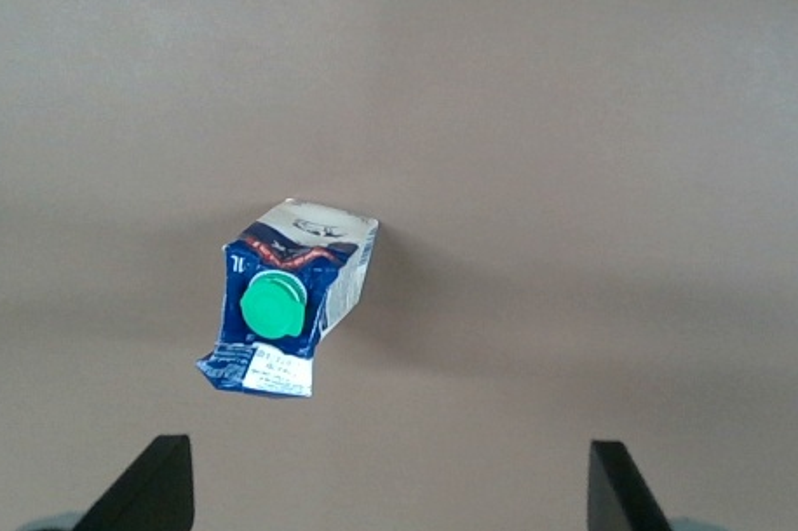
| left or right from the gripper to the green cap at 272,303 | Left |
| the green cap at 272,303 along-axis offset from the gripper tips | 18.1 cm |
